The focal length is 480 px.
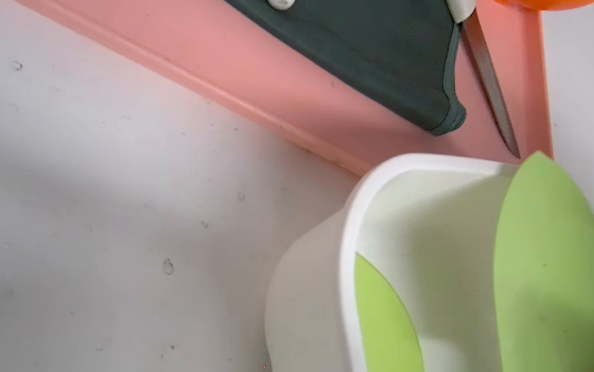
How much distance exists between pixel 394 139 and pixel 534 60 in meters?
0.179

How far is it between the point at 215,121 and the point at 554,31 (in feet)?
1.190

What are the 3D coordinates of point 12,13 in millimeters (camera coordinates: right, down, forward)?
(-101, -56, 172)

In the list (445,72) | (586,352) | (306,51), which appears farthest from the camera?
(445,72)

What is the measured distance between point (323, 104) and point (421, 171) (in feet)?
0.273

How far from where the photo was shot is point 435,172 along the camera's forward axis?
18.4cm

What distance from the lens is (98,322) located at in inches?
6.00

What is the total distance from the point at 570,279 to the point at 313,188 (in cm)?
11.0

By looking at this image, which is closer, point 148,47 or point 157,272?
point 157,272

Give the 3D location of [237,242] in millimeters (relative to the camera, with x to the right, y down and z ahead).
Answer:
(-25, 22, 195)

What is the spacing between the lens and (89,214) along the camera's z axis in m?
0.163

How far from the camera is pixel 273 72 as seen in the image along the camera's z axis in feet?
0.767

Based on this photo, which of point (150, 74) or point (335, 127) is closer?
point (150, 74)

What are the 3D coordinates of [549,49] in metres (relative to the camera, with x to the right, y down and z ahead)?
(0.208, -0.102, 0.435)

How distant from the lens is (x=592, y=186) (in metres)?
0.405

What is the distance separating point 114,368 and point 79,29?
4.60 inches

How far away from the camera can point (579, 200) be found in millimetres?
208

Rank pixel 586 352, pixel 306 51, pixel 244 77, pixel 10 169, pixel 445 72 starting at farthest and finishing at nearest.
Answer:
pixel 445 72 → pixel 306 51 → pixel 244 77 → pixel 586 352 → pixel 10 169

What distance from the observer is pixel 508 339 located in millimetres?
163

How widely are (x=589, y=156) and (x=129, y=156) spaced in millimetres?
383

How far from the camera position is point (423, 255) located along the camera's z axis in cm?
25.2

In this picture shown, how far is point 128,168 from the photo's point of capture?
0.178 meters
